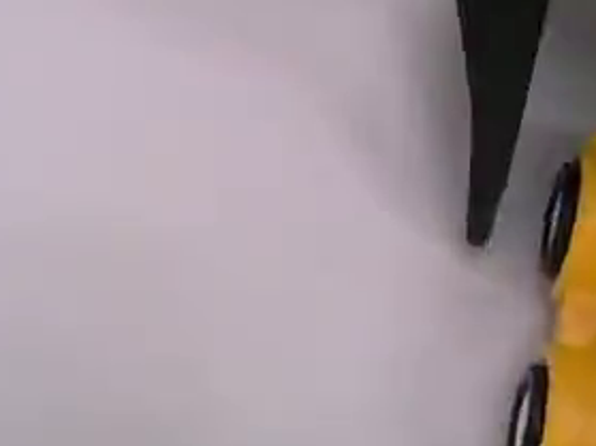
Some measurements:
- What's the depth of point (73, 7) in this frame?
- I'd say 243 millimetres.
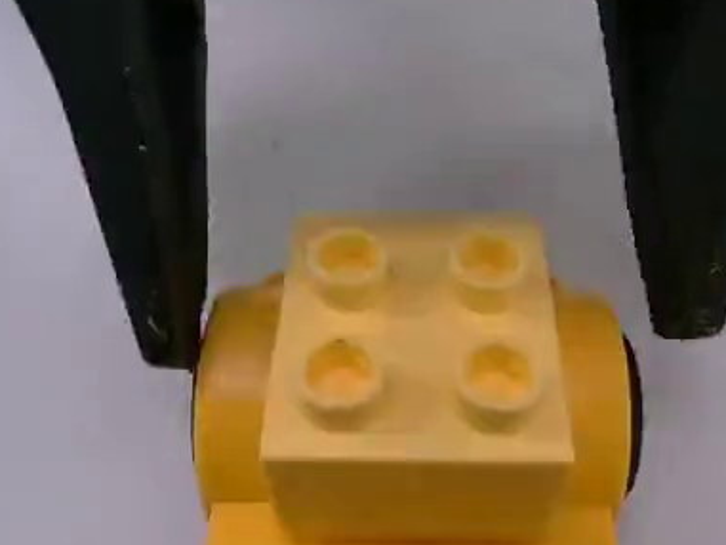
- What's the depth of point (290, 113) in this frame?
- I'd say 189 millimetres.
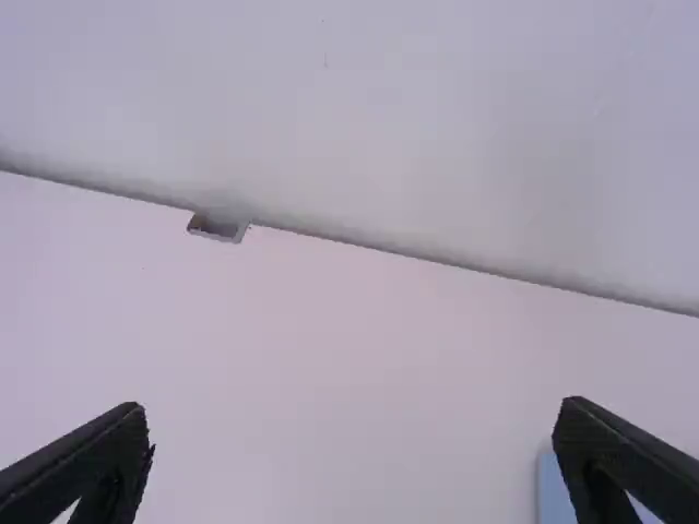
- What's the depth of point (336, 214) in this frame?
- I'd say 479 millimetres.
